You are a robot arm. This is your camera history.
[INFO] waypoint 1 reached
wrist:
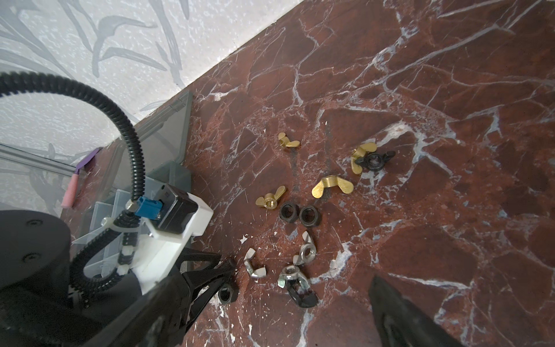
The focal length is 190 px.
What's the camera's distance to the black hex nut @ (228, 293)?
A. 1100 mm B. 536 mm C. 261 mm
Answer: C.
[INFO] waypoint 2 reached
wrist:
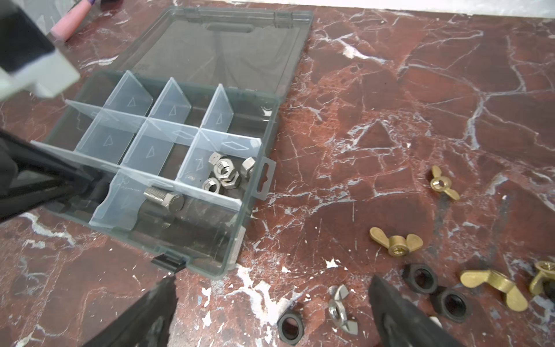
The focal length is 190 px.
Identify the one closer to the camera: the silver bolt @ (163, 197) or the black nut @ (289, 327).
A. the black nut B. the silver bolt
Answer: A.
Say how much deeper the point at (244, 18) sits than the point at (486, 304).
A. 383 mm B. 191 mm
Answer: B.
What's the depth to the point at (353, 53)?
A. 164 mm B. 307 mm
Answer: B.
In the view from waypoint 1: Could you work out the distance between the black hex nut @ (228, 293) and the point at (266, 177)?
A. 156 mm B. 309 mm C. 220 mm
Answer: A.
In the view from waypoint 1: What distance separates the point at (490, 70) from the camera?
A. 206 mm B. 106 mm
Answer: A.
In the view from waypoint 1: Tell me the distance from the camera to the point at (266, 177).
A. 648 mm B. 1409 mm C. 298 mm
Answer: C.
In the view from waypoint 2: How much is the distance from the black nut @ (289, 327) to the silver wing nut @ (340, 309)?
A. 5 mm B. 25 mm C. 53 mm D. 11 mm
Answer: C.
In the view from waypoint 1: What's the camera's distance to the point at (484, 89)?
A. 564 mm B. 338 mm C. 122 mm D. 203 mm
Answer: D.
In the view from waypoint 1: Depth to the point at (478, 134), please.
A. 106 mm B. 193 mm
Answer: B.
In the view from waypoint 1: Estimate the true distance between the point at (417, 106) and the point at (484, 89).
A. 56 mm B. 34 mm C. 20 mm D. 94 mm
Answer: A.
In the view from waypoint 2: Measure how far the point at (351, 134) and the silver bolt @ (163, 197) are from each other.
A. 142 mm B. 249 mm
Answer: B.
